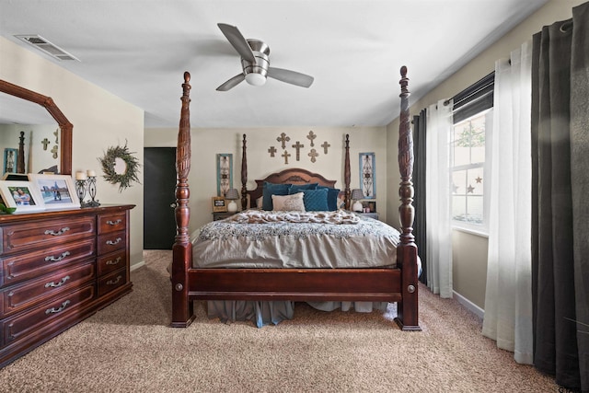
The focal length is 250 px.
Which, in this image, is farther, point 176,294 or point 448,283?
point 448,283

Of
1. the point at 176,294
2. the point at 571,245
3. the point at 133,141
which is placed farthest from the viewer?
the point at 133,141

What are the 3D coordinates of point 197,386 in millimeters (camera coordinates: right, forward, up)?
(-559, 1431, -1091)

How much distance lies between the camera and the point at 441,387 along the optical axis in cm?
141

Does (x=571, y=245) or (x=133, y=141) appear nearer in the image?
(x=571, y=245)

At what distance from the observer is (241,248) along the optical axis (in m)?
2.06

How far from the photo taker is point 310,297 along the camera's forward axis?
2.01 metres

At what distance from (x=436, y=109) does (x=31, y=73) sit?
12.8ft

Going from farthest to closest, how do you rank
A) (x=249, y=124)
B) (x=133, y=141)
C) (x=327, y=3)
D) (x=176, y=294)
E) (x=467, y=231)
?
(x=249, y=124) > (x=133, y=141) > (x=467, y=231) > (x=176, y=294) > (x=327, y=3)

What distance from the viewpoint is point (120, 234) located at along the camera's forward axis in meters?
2.59

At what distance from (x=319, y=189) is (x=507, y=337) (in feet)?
9.43

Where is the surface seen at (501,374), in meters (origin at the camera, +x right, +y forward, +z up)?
(1.26, 1.51, -1.08)

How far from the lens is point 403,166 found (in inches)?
80.6

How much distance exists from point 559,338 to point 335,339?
1.30 metres

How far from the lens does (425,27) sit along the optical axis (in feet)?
6.03

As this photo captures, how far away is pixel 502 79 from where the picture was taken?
72.3 inches

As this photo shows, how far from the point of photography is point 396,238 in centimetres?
214

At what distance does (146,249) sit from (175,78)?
3.45 metres

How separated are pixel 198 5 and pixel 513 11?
2117 mm

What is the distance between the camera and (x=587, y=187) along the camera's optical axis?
1.25 meters

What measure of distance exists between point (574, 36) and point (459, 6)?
66cm

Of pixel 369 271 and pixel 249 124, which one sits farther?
pixel 249 124

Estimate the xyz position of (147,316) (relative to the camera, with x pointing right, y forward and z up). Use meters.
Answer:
(-1.31, 2.22, -1.07)
